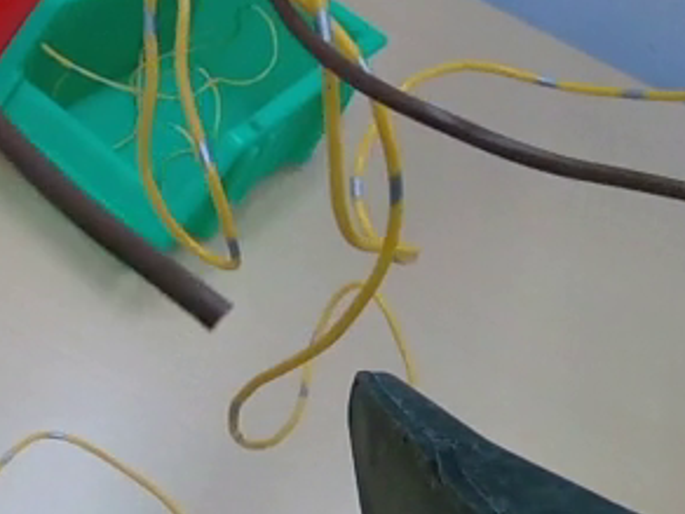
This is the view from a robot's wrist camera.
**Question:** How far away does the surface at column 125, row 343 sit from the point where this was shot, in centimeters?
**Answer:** 40.0 cm.

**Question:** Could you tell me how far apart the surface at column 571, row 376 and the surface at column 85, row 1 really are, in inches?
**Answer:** 12.4 in.

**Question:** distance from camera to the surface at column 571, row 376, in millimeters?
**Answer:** 507 mm.

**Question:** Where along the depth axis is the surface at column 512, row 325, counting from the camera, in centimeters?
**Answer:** 51.5 cm.

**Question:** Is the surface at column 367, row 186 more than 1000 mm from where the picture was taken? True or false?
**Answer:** False.

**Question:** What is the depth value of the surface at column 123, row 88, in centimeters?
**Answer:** 50.0 cm.

